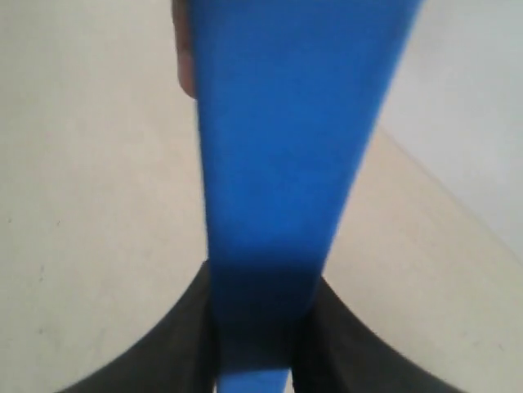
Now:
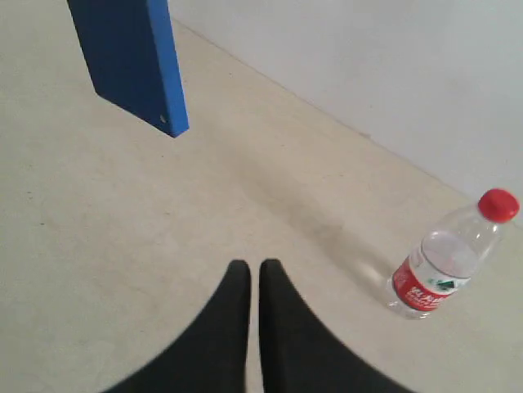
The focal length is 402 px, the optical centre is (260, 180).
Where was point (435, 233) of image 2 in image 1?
out of view
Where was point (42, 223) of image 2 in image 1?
[50, 325]
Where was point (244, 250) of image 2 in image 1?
out of view
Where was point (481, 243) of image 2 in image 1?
out of view
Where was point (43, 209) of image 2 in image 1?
[60, 300]
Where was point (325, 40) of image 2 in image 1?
[518, 131]
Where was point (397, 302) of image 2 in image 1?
out of view
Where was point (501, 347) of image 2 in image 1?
out of view
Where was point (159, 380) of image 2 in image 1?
on the gripper
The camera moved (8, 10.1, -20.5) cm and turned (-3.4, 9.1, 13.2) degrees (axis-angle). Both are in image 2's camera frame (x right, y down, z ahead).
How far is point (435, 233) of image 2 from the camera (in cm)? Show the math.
Same point in image 1: out of view, so can't triangulate
Depth by eye ≈ 46.5 cm
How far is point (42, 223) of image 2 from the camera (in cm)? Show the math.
Same point in image 1: (50, 325)
Lens distortion: small
Without the rotation = (50, 325) rotated by (3.4, -9.1, -13.2) degrees = (8, 365)
Parallax in y = 365 − 223 = 142 px
Pixels from centre = 365 − 180 = 185 px
Depth = (focal length × move down − pixels from centre × move ahead) / parallax = (402 × 10.1 − 185 × (-20.5)) / 142 = (4060.2 − (-3792.5)) / 142 = 7852.7 / 142 = 55.3 cm
